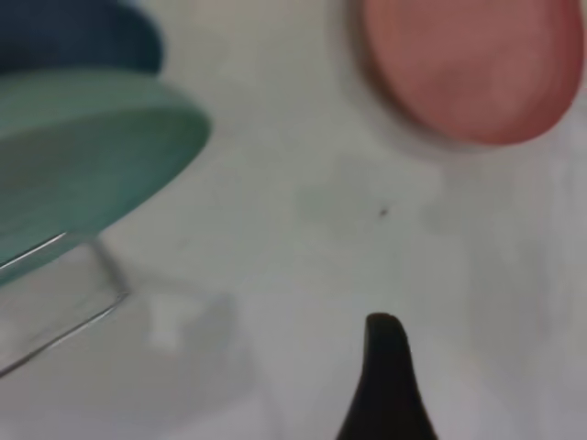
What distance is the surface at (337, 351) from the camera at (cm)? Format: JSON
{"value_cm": 37.4}
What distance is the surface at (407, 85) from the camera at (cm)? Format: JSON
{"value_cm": 40.5}
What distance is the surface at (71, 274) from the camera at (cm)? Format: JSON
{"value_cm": 32.0}
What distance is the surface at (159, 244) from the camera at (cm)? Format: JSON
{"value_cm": 34.0}
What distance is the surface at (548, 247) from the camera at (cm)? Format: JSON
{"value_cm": 45.1}
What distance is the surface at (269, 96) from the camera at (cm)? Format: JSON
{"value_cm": 37.8}
